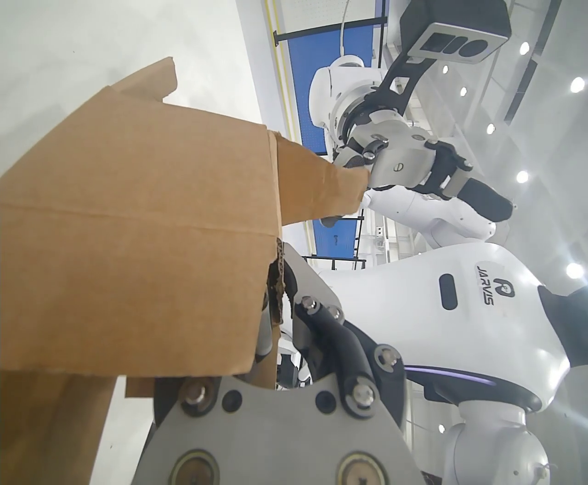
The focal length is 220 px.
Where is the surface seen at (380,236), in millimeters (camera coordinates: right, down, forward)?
(2217, -232, 4862)

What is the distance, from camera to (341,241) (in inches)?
176.87

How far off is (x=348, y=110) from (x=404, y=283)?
34.2cm

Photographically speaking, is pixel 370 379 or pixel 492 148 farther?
pixel 492 148

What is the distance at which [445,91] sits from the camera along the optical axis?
5.16m

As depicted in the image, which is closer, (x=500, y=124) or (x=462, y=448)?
(x=462, y=448)

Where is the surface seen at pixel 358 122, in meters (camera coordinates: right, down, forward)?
(0.080, -0.128, 0.222)

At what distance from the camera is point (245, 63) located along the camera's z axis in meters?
0.53

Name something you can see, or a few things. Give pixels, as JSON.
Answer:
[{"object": "carton", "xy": [138, 230]}]

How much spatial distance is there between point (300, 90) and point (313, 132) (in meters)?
0.57

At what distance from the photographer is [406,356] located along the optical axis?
1.245ft

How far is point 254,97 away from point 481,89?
19.991 ft

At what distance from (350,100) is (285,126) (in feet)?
10.03

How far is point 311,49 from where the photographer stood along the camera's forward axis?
7.709 ft

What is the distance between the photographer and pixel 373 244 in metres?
4.89

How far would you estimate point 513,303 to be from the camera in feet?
1.02

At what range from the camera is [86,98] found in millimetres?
203

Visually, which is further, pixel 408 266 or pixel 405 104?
pixel 408 266
